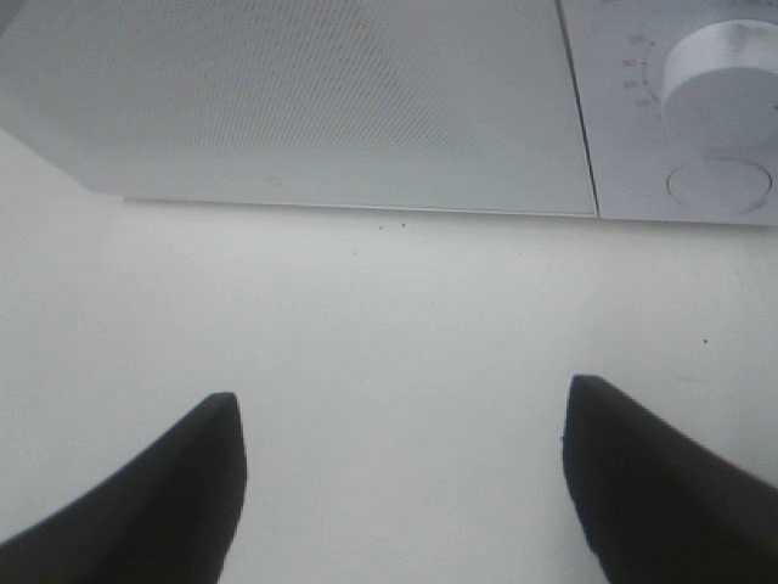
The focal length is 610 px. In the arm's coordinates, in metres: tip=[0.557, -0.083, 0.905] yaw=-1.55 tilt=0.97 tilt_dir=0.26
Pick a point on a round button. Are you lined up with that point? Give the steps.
Round button: at (720, 185)
Where the gripper would land if lowered vertically: (506, 539)
Error right in the picture ≈ 0.099 m
Error up in the picture ≈ 0.106 m
Picture right, in the arm's axes = (cos(yaw), sin(yaw)) = (cos(-1.55), sin(-1.55)) = (0.021, -1.000)
Picture up, in the arm's axes = (-sin(yaw), cos(yaw)) = (1.000, 0.021)
Move = error right × picture right + error up × picture up = 0.099 × (0.021, -1.000) + 0.106 × (1.000, 0.021) = (0.108, -0.097) m
Target = tip + move = (0.557, -0.083) + (0.108, -0.097) = (0.665, -0.180) m
Length of the move = √(0.108² + (-0.097)²) = 0.145 m
Lined up (within 0.02 m)? 0.145 ≥ 0.02, so no
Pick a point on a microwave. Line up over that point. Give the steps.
Microwave: at (303, 99)
Where the gripper would land if lowered vertically: (506, 539)
Error right in the picture ≈ -0.049 m
Error up in the picture ≈ 0.153 m
Picture right, in the arm's axes = (cos(yaw), sin(yaw)) = (cos(-1.55), sin(-1.55)) = (0.021, -1.000)
Picture up, in the arm's axes = (-sin(yaw), cos(yaw)) = (1.000, 0.021)
Move = error right × picture right + error up × picture up = -0.049 × (0.021, -1.000) + 0.153 × (1.000, 0.021) = (0.152, 0.052) m
Target = tip + move = (0.557, -0.083) + (0.152, 0.052) = (0.709, -0.031) m
Length of the move = √(0.152² + 0.052²) = 0.161 m
Lined up already (within 0.02 m)? 0.161 ≥ 0.02, so no
